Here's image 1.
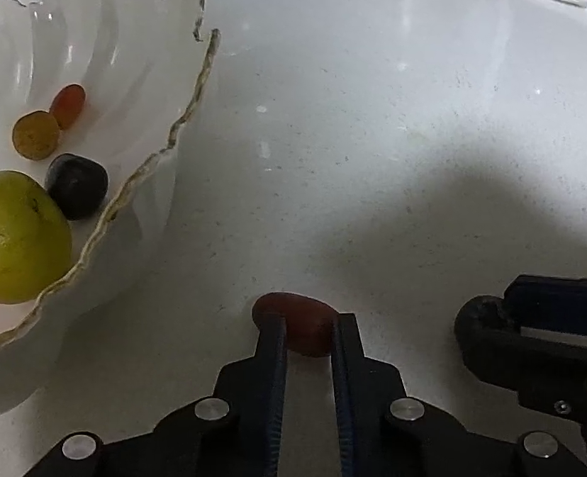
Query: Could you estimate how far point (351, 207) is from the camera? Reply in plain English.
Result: Looks like 17.6 cm.
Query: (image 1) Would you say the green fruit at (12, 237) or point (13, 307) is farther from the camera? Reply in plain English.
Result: Point (13, 307).
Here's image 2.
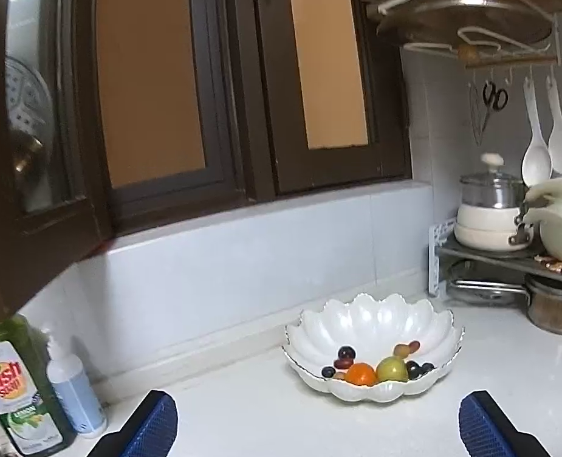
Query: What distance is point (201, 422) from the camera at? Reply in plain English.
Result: The camera is 48.7 cm from point (201, 422).
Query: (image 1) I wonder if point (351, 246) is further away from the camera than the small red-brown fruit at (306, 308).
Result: Yep
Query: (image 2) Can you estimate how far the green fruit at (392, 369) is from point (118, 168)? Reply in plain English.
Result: That's roughly 60.4 cm.
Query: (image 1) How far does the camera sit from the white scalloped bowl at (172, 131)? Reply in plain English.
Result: Roughly 12.0 cm from the viewpoint.
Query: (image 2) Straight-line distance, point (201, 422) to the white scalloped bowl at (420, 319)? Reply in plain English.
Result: roughly 40.8 cm
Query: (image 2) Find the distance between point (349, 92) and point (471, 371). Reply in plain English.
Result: Roughly 63.7 cm.
